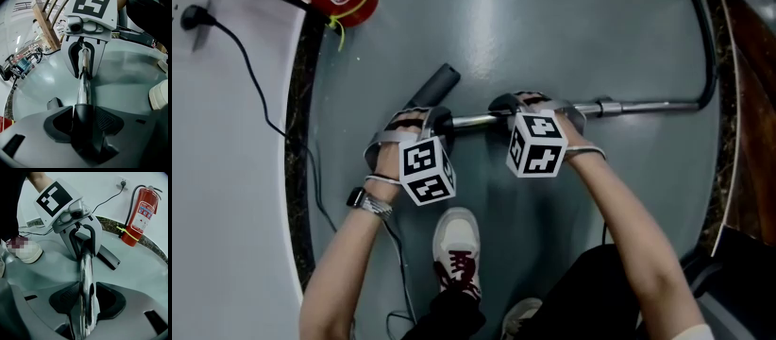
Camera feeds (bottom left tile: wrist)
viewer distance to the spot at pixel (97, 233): 12.4cm.
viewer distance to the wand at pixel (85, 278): 10.5cm.
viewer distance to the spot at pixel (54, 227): 11.7cm.
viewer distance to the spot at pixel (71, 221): 10.9cm.
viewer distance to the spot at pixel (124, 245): 28.0cm.
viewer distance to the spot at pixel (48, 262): 17.8cm.
